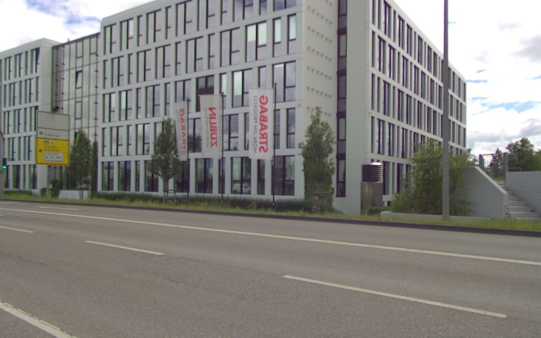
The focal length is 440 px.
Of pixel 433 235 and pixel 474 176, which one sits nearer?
pixel 433 235

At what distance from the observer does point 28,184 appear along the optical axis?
54409 mm

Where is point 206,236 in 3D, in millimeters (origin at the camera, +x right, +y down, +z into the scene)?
(-1581, 1628, 10818)

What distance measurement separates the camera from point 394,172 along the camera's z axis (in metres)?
41.6

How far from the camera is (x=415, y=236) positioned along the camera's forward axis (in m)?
10.1

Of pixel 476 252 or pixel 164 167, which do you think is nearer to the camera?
pixel 476 252

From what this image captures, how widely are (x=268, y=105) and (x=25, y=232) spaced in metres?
15.7

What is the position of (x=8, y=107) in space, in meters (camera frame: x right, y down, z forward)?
(-34.71, -7.93, 57.81)

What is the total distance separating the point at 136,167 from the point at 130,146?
2.17m

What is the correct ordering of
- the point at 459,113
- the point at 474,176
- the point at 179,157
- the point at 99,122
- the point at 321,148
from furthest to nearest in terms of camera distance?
the point at 459,113
the point at 99,122
the point at 179,157
the point at 321,148
the point at 474,176

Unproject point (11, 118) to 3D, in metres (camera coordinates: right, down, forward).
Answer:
(-33.80, -6.44, 56.95)

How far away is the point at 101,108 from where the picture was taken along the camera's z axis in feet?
152

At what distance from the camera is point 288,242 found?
31.9 ft

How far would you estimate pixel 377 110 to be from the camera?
3848 cm

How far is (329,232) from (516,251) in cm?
441

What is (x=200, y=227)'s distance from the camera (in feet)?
42.8

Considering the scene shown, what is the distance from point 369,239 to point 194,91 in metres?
31.3

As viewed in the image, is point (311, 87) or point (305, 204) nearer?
point (305, 204)

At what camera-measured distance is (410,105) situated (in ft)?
152

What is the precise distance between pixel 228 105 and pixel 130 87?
13012mm

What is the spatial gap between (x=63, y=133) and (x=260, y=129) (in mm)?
14646

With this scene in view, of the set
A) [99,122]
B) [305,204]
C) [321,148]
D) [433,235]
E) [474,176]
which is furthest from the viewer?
[99,122]

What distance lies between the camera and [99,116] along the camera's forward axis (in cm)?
4656
